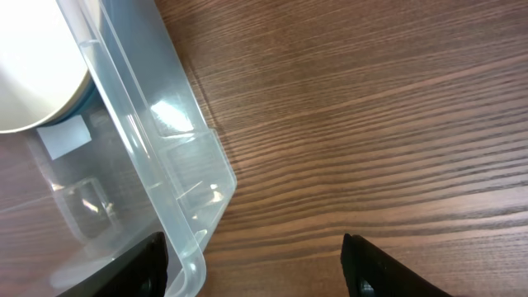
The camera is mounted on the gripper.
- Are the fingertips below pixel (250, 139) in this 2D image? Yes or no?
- Yes.
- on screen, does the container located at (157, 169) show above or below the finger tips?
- Above.
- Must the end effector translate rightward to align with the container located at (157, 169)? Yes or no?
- No.
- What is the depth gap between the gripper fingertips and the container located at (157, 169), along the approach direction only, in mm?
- 54 mm.
